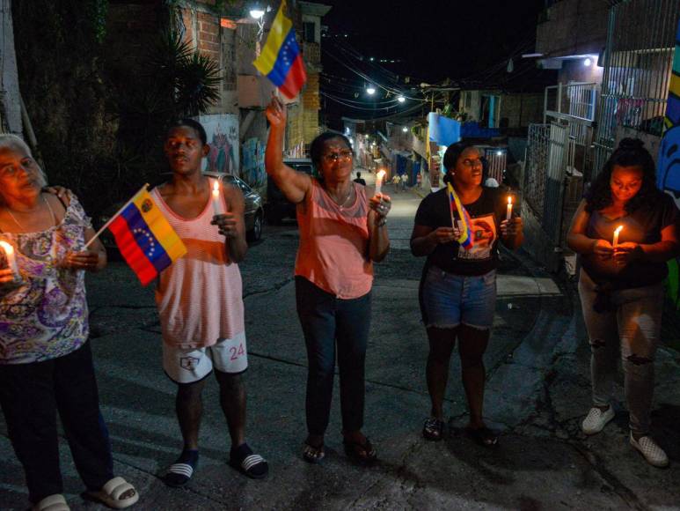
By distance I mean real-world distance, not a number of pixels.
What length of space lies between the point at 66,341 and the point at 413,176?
4887 centimetres

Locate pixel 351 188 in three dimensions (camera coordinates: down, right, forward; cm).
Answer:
(-39, 7, 348)

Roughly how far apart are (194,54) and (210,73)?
981 millimetres

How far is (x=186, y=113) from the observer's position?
13023mm

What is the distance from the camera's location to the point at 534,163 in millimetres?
12062

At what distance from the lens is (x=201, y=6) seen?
563 inches

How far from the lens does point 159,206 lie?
3.16m

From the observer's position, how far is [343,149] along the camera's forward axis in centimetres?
332

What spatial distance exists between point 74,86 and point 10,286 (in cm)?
1016

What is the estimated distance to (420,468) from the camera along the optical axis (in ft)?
11.7

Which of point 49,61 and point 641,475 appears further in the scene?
point 49,61

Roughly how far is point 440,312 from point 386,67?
67.5 m

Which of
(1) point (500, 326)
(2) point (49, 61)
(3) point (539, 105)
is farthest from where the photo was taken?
(3) point (539, 105)

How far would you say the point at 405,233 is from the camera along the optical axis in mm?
15438

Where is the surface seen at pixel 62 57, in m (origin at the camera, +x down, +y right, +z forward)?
(-3.68, -5.18, 11.15)

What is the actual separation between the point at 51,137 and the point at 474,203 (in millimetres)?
9595

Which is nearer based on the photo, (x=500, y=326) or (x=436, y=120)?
(x=500, y=326)

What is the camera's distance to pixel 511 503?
3225 mm

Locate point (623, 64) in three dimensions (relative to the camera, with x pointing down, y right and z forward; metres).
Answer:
(-2.25, 3.35, 7.08)

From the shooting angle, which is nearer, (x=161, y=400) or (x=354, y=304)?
(x=354, y=304)

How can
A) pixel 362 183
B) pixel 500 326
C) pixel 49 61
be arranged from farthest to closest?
pixel 49 61 > pixel 500 326 > pixel 362 183

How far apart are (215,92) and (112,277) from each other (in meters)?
6.33

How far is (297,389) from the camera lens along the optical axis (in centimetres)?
472
